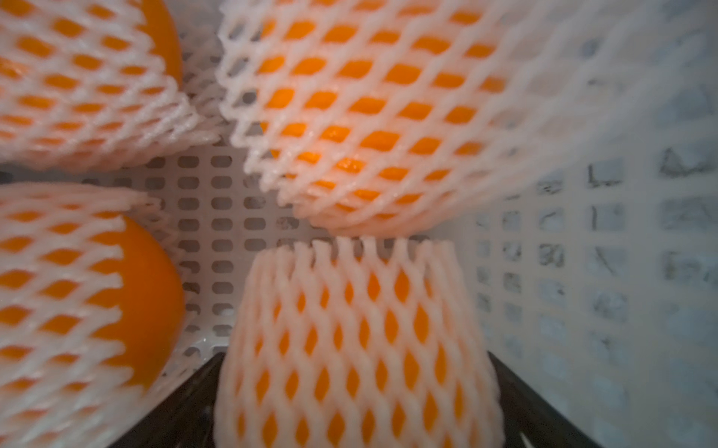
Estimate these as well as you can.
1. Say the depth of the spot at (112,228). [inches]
2.8in
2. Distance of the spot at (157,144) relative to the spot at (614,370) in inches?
6.0in
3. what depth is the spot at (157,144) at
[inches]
3.6in
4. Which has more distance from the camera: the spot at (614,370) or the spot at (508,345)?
the spot at (508,345)
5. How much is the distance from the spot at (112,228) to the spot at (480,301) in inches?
5.2in
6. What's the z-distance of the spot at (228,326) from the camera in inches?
4.7in
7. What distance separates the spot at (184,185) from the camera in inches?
4.7in
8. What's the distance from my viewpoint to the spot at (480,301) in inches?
4.3in
